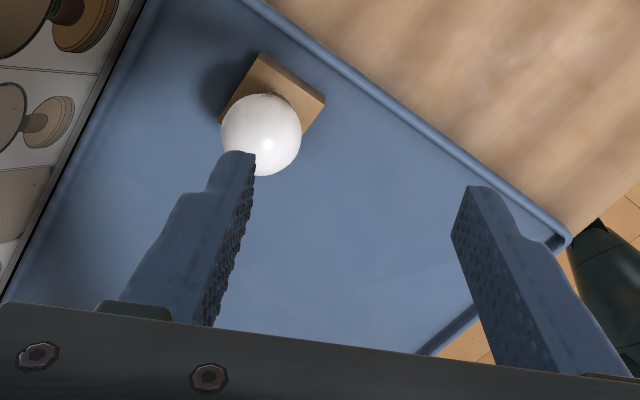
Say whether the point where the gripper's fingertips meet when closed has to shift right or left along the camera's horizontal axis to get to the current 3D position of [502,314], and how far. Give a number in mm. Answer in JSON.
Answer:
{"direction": "right", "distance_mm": 31}

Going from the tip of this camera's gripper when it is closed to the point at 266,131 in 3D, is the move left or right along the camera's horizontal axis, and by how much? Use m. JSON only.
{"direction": "left", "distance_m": 0.040}

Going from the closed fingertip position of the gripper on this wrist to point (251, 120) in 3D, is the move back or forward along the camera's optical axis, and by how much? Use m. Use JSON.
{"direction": "forward", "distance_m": 0.093}

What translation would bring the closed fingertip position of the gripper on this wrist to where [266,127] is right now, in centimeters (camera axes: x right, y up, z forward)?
(-4.0, 3.6, 9.3)

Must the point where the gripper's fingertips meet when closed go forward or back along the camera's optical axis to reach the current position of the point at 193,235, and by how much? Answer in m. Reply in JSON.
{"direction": "back", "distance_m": 0.049}

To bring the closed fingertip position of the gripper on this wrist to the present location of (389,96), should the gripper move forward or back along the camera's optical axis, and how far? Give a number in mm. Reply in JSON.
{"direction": "forward", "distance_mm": 155}

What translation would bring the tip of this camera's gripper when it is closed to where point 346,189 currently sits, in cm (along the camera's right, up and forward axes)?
(0.8, 0.6, 19.4)

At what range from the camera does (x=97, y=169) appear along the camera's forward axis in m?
0.35

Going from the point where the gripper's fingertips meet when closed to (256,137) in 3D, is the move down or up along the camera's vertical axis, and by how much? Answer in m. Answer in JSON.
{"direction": "up", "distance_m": 0.031}

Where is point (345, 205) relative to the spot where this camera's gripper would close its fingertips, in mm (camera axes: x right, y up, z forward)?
(7, -5, 201)

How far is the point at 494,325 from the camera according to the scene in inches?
4.47

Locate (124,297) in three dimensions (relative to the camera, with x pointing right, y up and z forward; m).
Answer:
(-0.035, -0.018, 0.085)

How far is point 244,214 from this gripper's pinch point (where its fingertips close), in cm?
3.7

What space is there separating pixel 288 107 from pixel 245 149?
0.04 m

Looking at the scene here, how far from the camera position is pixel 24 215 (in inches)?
14.08

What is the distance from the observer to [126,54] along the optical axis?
0.959 ft

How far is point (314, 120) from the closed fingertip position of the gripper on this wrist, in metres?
0.18

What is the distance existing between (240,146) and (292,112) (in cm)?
3.5

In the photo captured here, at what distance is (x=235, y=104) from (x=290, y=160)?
42mm

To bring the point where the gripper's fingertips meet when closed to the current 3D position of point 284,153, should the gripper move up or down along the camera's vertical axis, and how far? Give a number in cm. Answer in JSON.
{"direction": "up", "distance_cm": 2.4}
